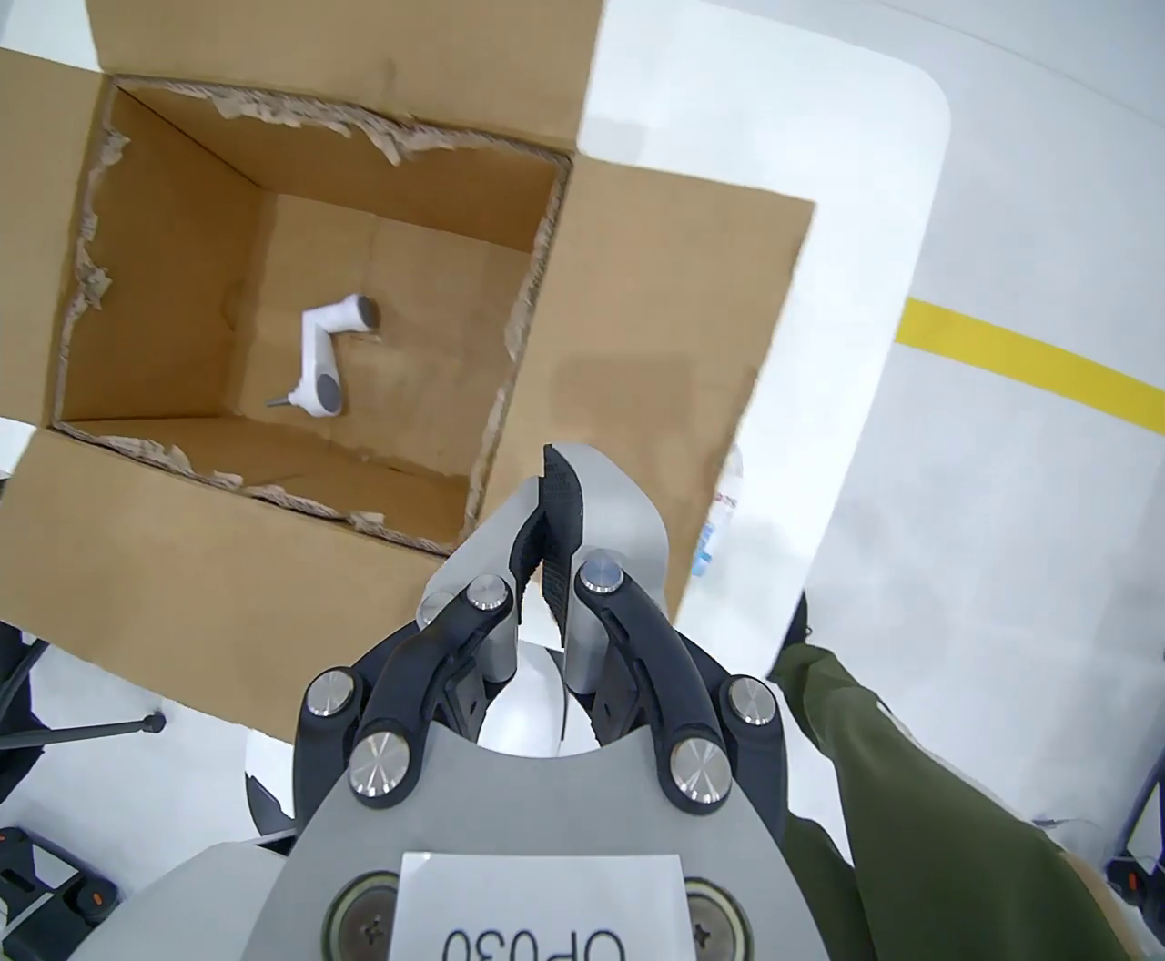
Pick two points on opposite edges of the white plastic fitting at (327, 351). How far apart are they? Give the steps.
Actual size: about 10.7 cm
Opposite edges: (305, 410), (349, 295)
Apparent size = sqrt((349 - 305)^2 + (410 - 295)^2) = 123 px
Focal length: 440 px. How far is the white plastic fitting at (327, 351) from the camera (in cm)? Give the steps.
Distance from the camera = focal length * actual size / apparent size = 440 * 10.7 / 123 = 38.3 cm
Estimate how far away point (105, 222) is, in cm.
27.1
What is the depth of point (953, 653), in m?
0.975
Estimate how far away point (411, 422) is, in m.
0.404
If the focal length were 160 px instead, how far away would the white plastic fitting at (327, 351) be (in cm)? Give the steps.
Distance from the camera = focal length * actual size / apparent size = 160 * 10.7 / 123 = 13.9 cm
